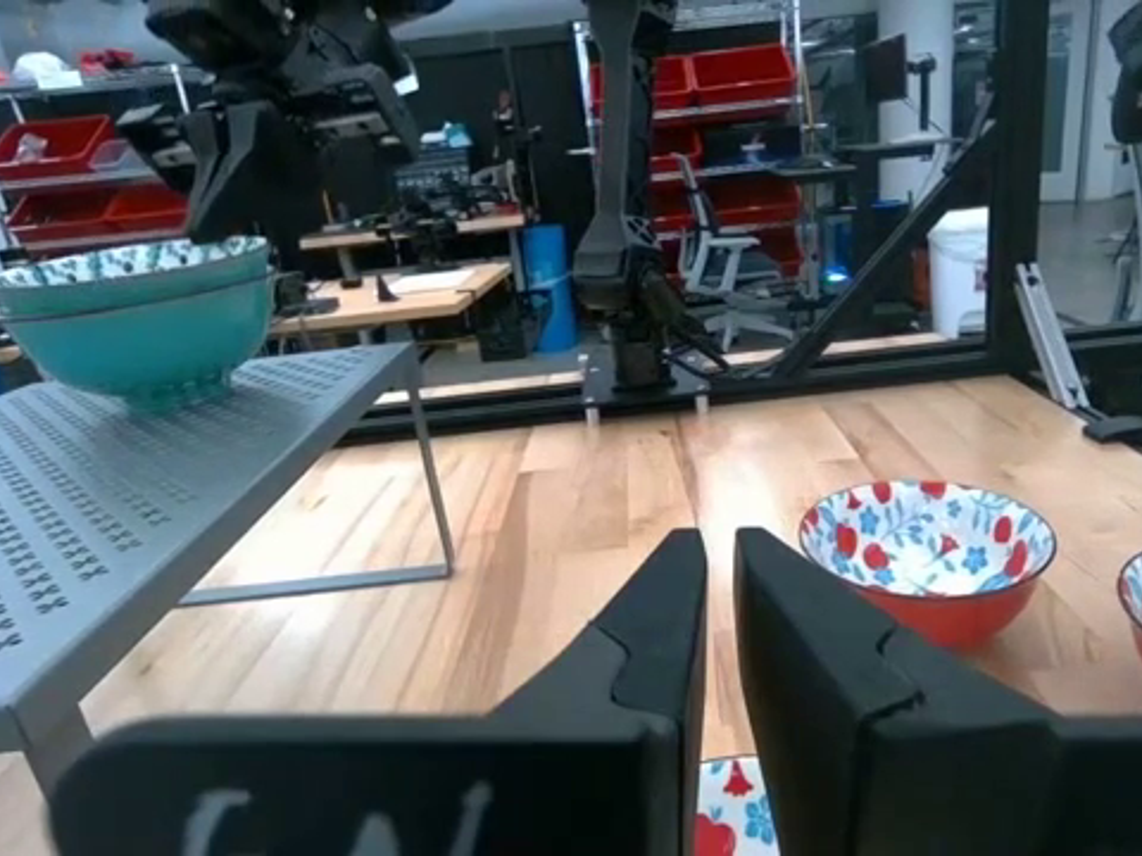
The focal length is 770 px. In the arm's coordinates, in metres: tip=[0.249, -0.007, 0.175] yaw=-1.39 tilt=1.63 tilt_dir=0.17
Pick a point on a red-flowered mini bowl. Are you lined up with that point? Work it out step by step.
Red-flowered mini bowl: pixel (940, 548)
Spot straight below the gripper: below the image
Error right in the image ≈ 0.135 m
Error up in the image ≈ 0.289 m
Image right, in the arm's axes = (cos(yaw), sin(yaw)) = (cos(-1.39), sin(-1.39)) = (0.180, -0.984)
Image up, in the arm's axes = (-sin(yaw), cos(yaw)) = (0.984, 0.180)
Move = error right × image right + error up × image up = 0.135 × (0.180, -0.984) + 0.289 × (0.984, 0.180) = (0.309, -0.081) m
Goal = tip + move = (0.249, -0.007) + (0.309, -0.081) = (0.558, -0.088) m
Distance to move = √(0.309² + (-0.081)²) = 0.319 m
Lined up (within 0.02 m)? 0.319 ≥ 0.02, so no
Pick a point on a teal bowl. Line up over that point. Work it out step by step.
Teal bowl: pixel (158, 353)
Spot straight below the gripper: below the image
Error right in the image ≈ -0.231 m
Error up in the image ≈ 0.236 m
Image right, in the arm's axes = (cos(yaw), sin(yaw)) = (cos(-1.39), sin(-1.39)) = (0.180, -0.984)
Image up, in the arm's axes = (-sin(yaw), cos(yaw)) = (0.984, 0.180)
Move = error right × image right + error up × image up = -0.231 × (0.180, -0.984) + 0.236 × (0.984, 0.180) = (0.191, 0.270) m
Goal = tip + move = (0.249, -0.007) + (0.191, 0.270) = (0.440, 0.263) m
Distance to move = √(0.191² + 0.270²) = 0.331 m
Lined up before moving (within 0.02 m)? 0.331 ≥ 0.02, so no
